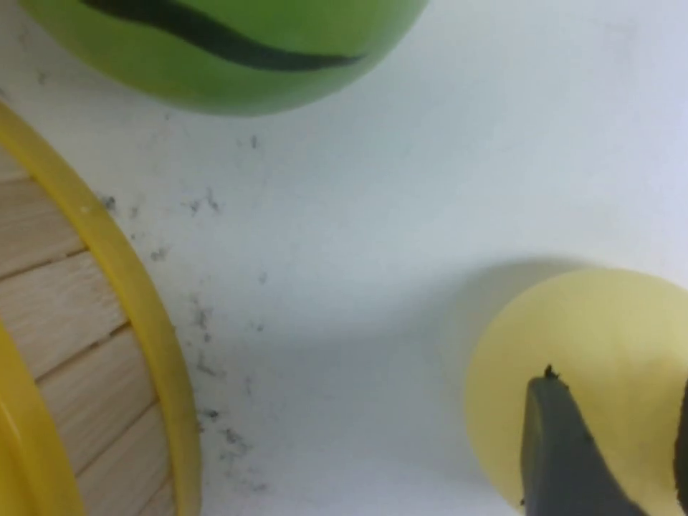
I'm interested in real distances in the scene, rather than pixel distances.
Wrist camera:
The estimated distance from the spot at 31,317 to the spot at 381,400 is 8.9 cm.
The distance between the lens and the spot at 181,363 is 16.9 cm.
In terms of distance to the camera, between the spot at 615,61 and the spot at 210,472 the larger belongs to the spot at 210,472.
